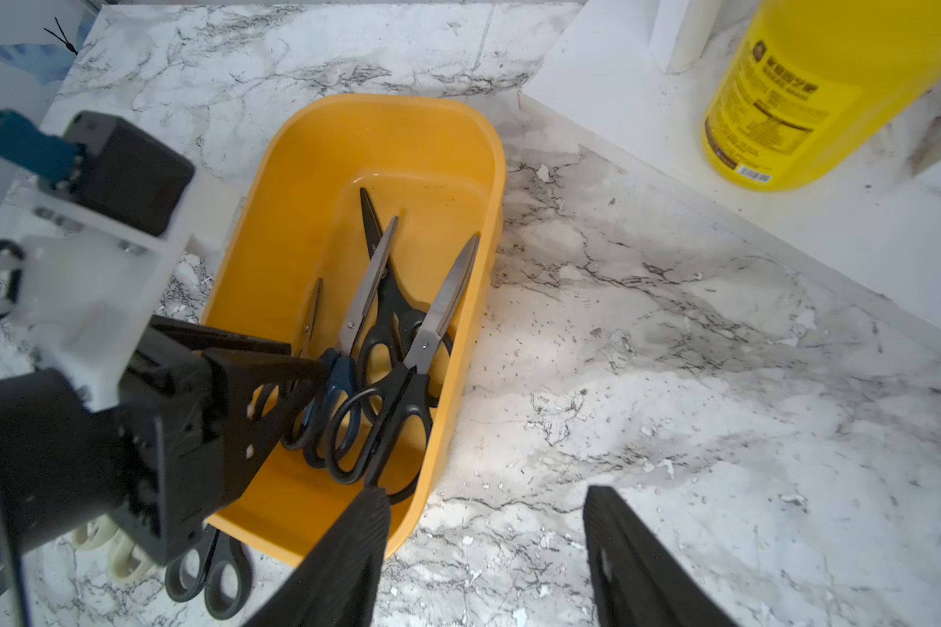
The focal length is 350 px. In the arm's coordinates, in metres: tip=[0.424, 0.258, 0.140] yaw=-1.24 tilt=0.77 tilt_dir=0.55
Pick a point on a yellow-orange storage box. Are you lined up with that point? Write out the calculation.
Yellow-orange storage box: pixel (307, 179)
Spot straight below the gripper: (519, 460)
Gap right in the image: about -0.141 m
Gap up in the image: about 0.172 m
Image right, in the arm's axes = (cos(yaw), sin(yaw)) = (cos(-1.24), sin(-1.24)) = (0.325, -0.946)
Image up, in the arm's axes = (-sin(yaw), cos(yaw)) = (0.946, 0.325)
Move = gap right * image right + gap up * image up = -0.141 * (0.325, -0.946) + 0.172 * (0.946, 0.325) = (0.117, 0.189) m
Target = tip + move = (0.424, 0.258) + (0.117, 0.189) = (0.541, 0.447) m
Distance to move = sqrt(0.117^2 + 0.189^2) = 0.222 m
Lined up (within 0.02 m)? 0.222 >= 0.02, so no
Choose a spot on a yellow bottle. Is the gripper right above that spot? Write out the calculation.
Yellow bottle: pixel (818, 92)
Spot straight below the gripper: (519, 460)
Gap right in the image: about 0.129 m
Gap up in the image: about 0.140 m
Image right, in the arm's axes = (cos(yaw), sin(yaw)) = (cos(-1.24), sin(-1.24)) = (0.325, -0.946)
Image up, in the arm's axes = (-sin(yaw), cos(yaw)) = (0.946, 0.325)
Move = gap right * image right + gap up * image up = 0.129 * (0.325, -0.946) + 0.140 * (0.946, 0.325) = (0.174, -0.077) m
Target = tip + move = (0.424, 0.258) + (0.174, -0.077) = (0.598, 0.181) m
Distance to move = sqrt(0.174^2 + (-0.077)^2) = 0.190 m
Lined up (within 0.02 m)? 0.190 >= 0.02, so no
